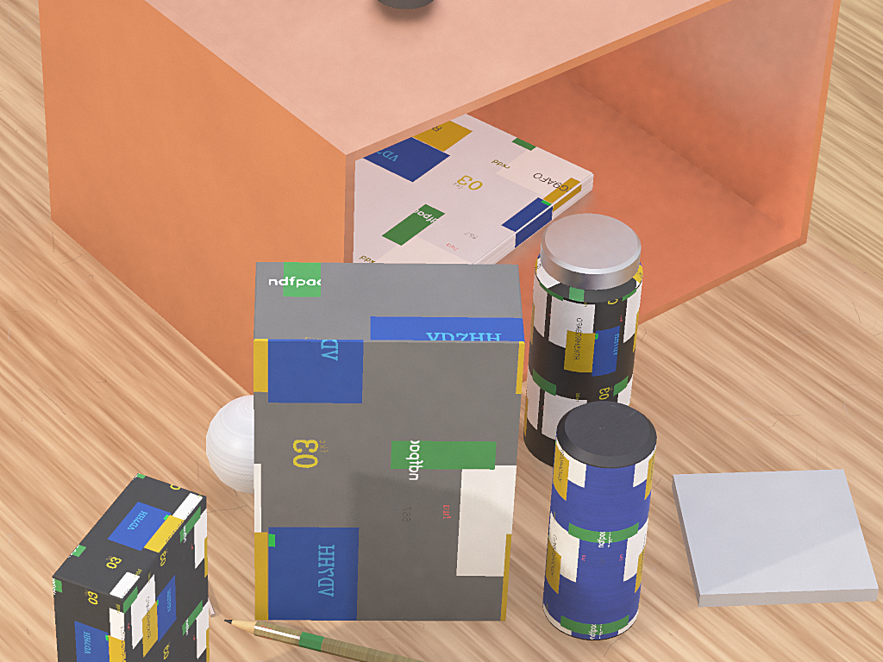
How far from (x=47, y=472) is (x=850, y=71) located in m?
1.655

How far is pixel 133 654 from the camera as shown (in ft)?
4.572

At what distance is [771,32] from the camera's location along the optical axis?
1830mm

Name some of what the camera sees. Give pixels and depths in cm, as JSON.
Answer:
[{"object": "can", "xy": [598, 520], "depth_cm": 153.7}, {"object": "box", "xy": [385, 440], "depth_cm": 152.1}]

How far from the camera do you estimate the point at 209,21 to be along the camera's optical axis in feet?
5.438

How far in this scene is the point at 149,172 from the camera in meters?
1.747

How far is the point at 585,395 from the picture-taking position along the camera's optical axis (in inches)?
65.47

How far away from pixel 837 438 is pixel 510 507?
27.5 centimetres

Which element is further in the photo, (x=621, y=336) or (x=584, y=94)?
(x=584, y=94)

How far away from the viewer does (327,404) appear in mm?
1505

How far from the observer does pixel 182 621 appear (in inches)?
56.73

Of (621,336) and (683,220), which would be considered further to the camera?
(683,220)

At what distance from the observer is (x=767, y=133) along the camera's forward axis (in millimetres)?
1871

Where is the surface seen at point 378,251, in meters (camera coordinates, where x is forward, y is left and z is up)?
(1.836, 0.040, 0.050)

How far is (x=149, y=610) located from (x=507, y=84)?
0.391 meters

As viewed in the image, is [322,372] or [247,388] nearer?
[322,372]

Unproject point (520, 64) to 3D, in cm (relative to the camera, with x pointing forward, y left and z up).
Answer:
(163.4, -4.4, 15.0)

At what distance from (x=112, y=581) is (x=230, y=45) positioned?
1.272ft
